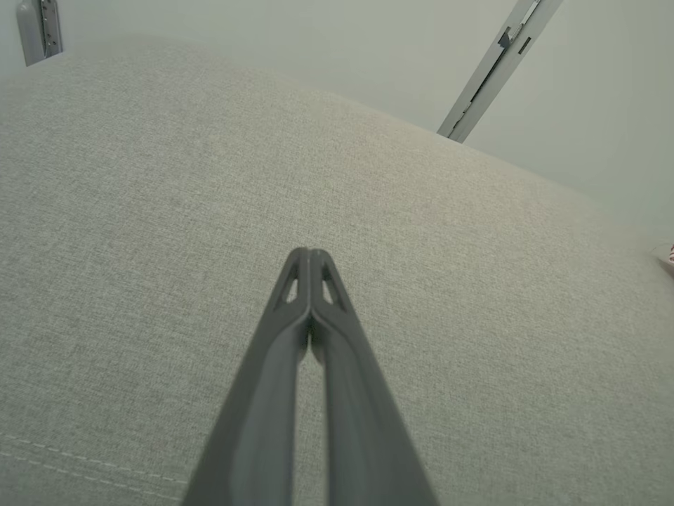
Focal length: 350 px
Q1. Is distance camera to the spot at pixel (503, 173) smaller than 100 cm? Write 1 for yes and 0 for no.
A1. 1

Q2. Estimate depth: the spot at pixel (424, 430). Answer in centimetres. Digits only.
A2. 20.6

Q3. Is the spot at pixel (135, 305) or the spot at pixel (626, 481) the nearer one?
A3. spot at pixel (135, 305)

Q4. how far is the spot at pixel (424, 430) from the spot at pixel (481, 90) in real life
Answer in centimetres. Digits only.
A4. 83.4

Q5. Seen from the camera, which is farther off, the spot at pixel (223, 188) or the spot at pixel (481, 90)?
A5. spot at pixel (481, 90)

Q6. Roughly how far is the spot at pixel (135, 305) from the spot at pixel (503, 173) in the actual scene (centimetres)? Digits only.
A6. 46.6

